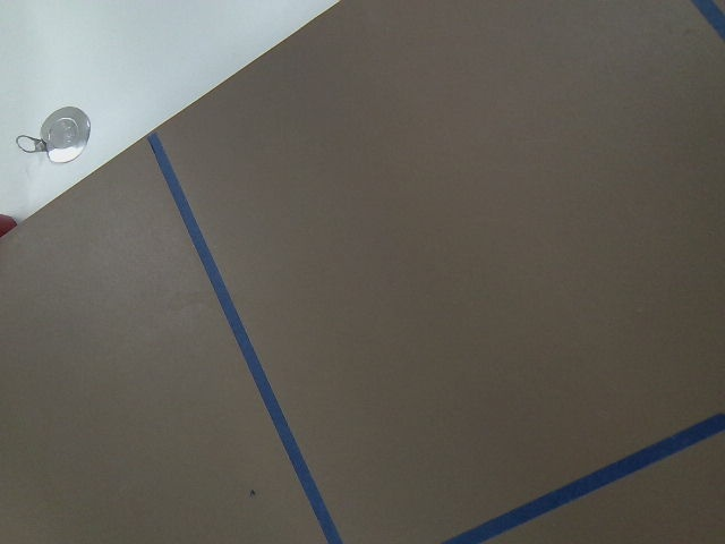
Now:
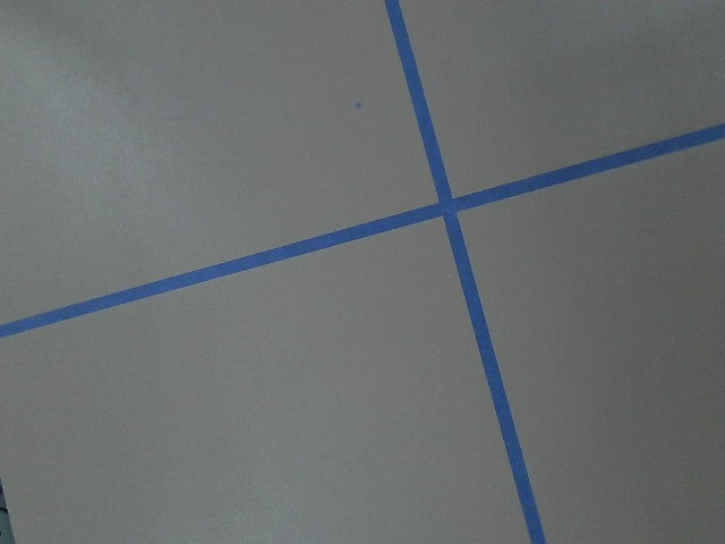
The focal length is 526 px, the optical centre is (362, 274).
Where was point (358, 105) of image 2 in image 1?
[255, 488]
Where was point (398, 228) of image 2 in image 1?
out of view
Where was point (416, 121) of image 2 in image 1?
[310, 497]
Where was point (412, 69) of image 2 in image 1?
[296, 444]
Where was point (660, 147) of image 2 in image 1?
[554, 494]
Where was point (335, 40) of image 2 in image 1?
[223, 425]
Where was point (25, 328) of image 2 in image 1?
out of view
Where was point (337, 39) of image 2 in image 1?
[223, 424]
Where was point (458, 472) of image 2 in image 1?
out of view
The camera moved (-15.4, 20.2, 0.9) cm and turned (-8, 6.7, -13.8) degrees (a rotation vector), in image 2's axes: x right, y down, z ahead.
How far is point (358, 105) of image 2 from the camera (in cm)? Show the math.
Match in image 1: (255, 488)
Lens distortion: small
Corrected for the turn = (255, 488) rotated by (8, -6.7, 13.8) degrees = (156, 375)
Parallax in y = 375 - 105 = 270 px
Pixels from centre = 375 - 274 = 101 px
Depth = (focal length · move down - pixels from centre · move ahead) / parallax = (526 · 20.2 - 101 · 0.9) / 270 = (10625.2 - 90.9) / 270 = 10534.3 / 270 = 39.0 cm
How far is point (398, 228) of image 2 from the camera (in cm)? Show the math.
Match in image 1: out of view, so can't triangulate
Estimated depth ≈ 38.6 cm
